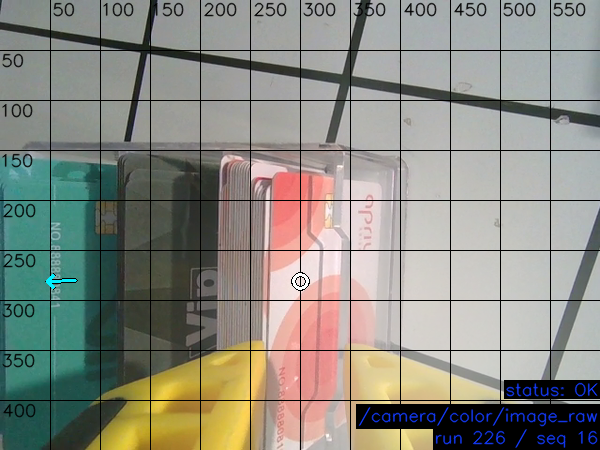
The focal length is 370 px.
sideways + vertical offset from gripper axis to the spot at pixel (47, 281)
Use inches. 3.1 inches to the left; 0.3 inches up.
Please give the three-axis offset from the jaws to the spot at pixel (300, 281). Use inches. 0.0 inches to the left; 0.4 inches up; 0.9 inches forward.
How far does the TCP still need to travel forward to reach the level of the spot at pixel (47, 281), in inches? Approx. 1.0 inches.
